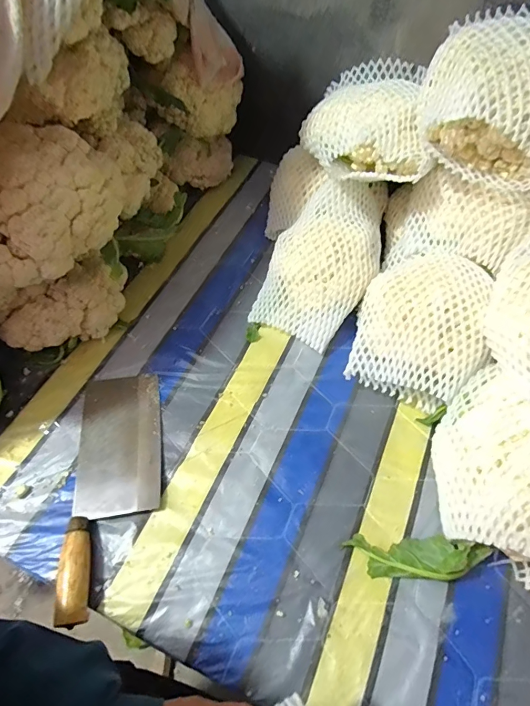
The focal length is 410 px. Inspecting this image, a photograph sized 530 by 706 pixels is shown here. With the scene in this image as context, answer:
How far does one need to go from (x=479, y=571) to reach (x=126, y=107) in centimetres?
76.2

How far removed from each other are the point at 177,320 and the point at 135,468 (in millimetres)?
225

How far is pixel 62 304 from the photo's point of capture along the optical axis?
20.52 inches

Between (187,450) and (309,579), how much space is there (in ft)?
0.667

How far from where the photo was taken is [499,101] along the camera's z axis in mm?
437

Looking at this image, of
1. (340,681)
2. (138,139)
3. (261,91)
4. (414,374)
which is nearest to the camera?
(340,681)

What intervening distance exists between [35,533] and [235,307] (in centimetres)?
38.8

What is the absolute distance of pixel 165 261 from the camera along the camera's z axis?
66.6cm

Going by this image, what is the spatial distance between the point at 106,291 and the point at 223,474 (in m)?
0.298

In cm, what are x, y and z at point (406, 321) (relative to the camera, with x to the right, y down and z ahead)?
(18.0, -4.0, 51.9)

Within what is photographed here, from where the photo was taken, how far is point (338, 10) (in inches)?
23.25

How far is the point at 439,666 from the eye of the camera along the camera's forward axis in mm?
408

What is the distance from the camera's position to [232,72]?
64.5 centimetres

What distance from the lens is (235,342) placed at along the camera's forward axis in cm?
60.2

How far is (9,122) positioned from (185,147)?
0.983ft

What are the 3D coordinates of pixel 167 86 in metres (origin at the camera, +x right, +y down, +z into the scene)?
(-0.147, -0.403, 0.618)

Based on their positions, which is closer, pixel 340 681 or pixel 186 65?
pixel 340 681

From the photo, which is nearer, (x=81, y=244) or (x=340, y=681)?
(x=340, y=681)

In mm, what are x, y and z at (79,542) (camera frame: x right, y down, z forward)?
(-196, 201, 433)

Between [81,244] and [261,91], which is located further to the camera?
[261,91]

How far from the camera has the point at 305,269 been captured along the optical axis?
1.908 feet

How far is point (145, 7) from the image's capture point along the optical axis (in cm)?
53.0

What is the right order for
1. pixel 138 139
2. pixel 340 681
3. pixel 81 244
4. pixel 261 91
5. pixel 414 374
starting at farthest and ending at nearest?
pixel 261 91
pixel 138 139
pixel 414 374
pixel 81 244
pixel 340 681
